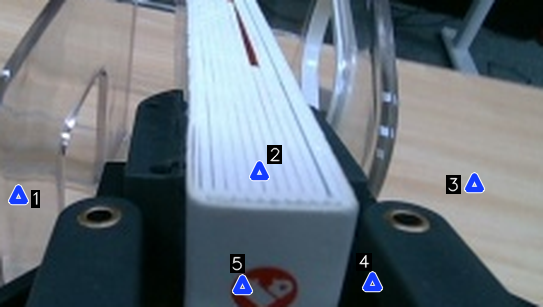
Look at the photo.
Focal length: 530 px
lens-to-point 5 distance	6.7 cm
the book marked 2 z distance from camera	6.8 cm
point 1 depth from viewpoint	12.8 cm
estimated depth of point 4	7.2 cm
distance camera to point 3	32.8 cm
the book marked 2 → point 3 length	28.6 cm
